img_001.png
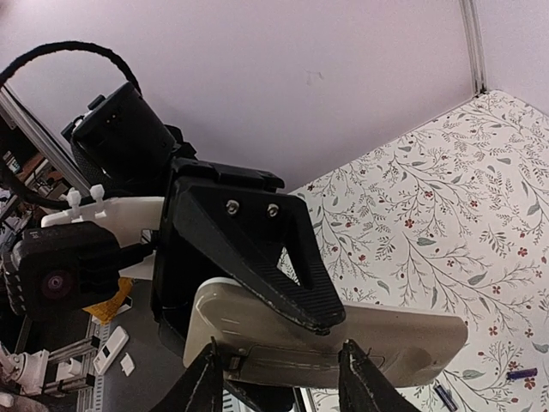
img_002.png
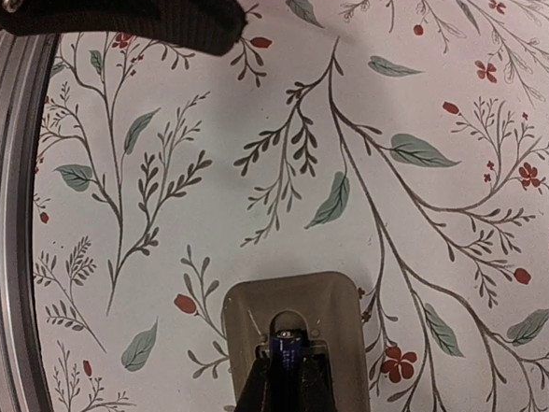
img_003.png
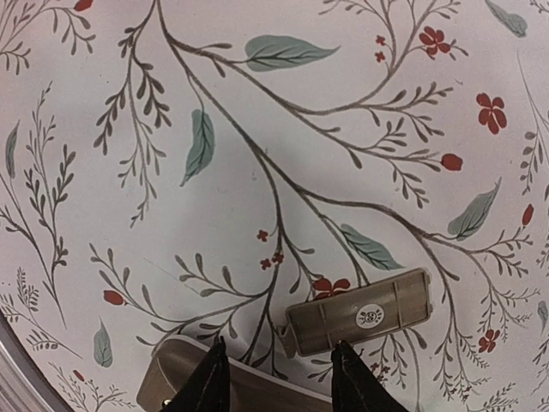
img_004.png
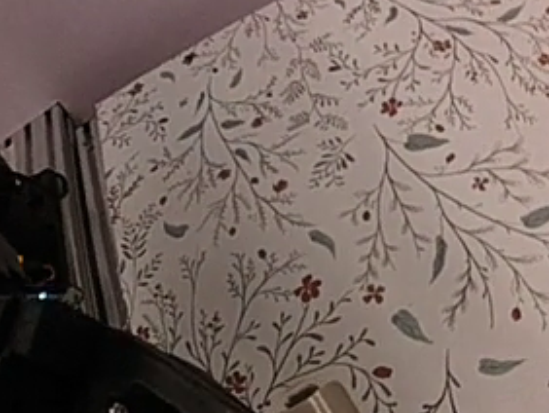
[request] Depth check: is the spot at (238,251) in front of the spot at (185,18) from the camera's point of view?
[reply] Yes.
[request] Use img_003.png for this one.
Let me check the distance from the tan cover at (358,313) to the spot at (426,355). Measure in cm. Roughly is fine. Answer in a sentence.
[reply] Going straight from the tan cover at (358,313) to the spot at (426,355) covers 4 cm.
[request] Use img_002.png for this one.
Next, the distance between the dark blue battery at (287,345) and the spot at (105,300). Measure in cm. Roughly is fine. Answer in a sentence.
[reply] Taking depth into account, the dark blue battery at (287,345) and the spot at (105,300) are 10 cm apart.
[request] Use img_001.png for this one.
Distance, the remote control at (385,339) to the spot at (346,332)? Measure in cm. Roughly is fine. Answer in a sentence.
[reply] Measured point to point, the remote control at (385,339) and the spot at (346,332) are 2 cm apart.
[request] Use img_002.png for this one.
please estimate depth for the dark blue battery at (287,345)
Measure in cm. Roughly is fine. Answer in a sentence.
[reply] The dark blue battery at (287,345) is at a depth of 9 cm.
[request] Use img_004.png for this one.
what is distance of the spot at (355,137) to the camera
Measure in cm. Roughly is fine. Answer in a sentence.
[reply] From the lens, the spot at (355,137) is about 50 cm away.
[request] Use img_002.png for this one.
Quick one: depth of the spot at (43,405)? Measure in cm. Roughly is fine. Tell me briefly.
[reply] The camera depth at the spot at (43,405) is 13 cm.
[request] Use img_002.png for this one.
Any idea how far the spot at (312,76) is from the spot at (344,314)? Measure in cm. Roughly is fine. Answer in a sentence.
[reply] Taking depth into account, the spot at (312,76) and the spot at (344,314) are 11 cm apart.
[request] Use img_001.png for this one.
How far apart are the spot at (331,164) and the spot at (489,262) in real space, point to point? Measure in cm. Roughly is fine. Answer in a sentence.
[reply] The actual distance between the spot at (331,164) and the spot at (489,262) is close to 45 cm.
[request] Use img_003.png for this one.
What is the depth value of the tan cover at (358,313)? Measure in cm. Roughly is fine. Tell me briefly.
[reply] The tan cover at (358,313) sits 10 cm from the camera.
